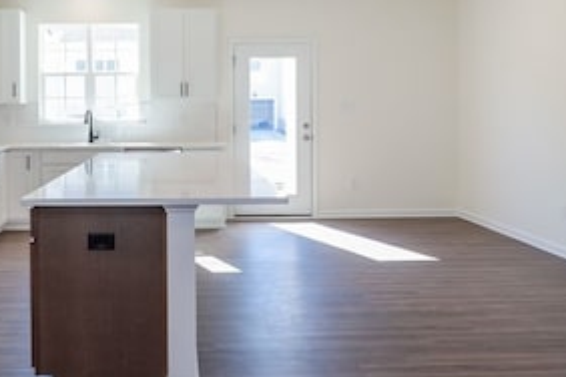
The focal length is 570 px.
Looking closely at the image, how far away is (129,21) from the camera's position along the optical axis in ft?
20.1

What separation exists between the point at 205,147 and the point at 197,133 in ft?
2.29

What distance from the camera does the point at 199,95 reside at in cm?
614

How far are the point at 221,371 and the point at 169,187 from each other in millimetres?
958

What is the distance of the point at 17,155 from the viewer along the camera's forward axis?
557 centimetres

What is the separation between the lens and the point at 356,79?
671 cm

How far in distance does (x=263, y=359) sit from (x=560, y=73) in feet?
12.2

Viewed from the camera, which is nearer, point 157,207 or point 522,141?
point 157,207

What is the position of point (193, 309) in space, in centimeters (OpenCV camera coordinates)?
(-41, 52, 258)

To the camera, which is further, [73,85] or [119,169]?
[73,85]

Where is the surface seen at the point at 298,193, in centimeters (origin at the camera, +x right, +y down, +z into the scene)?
(12, 3, 674)

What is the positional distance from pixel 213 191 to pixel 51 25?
15.1 feet

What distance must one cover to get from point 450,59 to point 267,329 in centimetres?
458

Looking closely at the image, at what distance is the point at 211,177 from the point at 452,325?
1.74 metres

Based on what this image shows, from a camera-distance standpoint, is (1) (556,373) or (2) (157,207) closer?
(2) (157,207)

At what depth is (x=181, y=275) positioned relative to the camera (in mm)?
2534

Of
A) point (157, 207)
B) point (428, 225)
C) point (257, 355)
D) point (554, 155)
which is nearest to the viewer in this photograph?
point (157, 207)

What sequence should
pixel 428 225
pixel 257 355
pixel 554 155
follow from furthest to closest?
pixel 428 225, pixel 554 155, pixel 257 355

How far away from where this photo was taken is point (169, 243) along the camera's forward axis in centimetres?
252

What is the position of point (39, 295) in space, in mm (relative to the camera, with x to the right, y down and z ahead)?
(-1081, 474, 2473)

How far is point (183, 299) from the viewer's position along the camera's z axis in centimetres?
256

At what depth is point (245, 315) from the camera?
12.0 feet

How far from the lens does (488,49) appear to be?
20.6 feet
